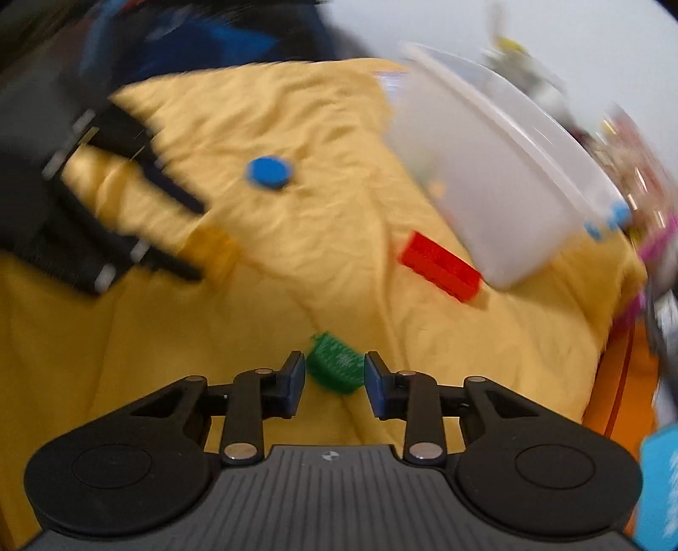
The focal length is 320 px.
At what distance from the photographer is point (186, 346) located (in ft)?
0.550

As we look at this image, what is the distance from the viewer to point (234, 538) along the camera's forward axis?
0.111 ft

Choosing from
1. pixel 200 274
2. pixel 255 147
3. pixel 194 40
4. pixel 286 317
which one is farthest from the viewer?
pixel 194 40

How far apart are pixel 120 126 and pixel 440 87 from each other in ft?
0.902

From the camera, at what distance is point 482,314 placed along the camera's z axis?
25.6 cm

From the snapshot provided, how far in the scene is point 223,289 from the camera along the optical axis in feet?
0.642

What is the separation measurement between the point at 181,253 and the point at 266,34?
68.8 cm

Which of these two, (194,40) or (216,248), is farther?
(194,40)

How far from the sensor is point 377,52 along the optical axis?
2.611ft

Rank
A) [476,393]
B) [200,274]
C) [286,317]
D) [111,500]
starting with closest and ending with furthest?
1. [111,500]
2. [476,393]
3. [200,274]
4. [286,317]

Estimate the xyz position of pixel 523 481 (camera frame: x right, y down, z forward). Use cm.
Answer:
(3.4, 3.6, 4.2)

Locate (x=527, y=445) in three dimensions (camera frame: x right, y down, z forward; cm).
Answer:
(4.0, 3.3, 5.1)

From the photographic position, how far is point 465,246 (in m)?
0.298

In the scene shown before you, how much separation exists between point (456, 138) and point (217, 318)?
25.9cm

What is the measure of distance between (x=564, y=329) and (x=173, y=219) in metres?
0.383

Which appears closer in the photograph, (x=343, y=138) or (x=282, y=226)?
(x=282, y=226)

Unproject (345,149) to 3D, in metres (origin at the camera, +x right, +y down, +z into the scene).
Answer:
(0.012, -0.147, 0.321)

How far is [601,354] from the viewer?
11.29 inches

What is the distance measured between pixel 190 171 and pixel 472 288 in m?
0.259

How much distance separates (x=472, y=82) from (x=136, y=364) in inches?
18.61

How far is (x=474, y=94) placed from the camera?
213mm

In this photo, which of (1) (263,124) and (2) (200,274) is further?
(1) (263,124)

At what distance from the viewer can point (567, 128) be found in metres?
0.423
